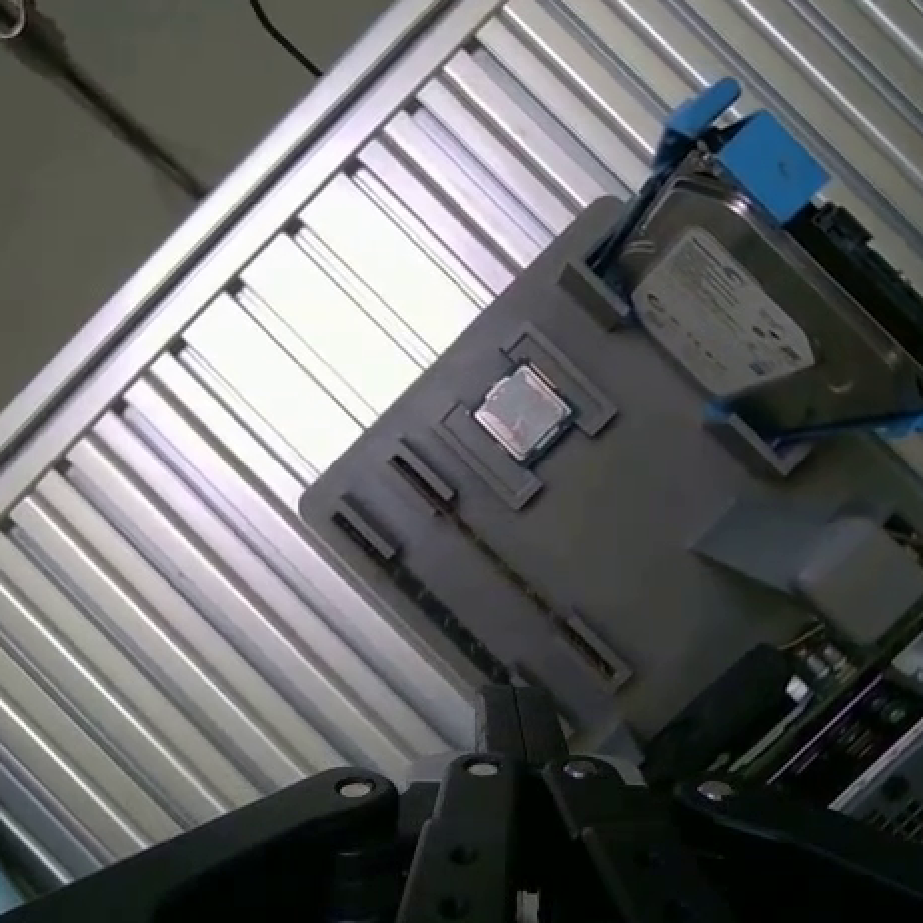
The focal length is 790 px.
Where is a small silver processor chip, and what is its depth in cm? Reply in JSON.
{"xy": [522, 410], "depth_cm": 34.8}
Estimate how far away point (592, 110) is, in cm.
36.4
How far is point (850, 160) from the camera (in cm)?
36.2
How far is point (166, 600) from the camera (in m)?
0.37
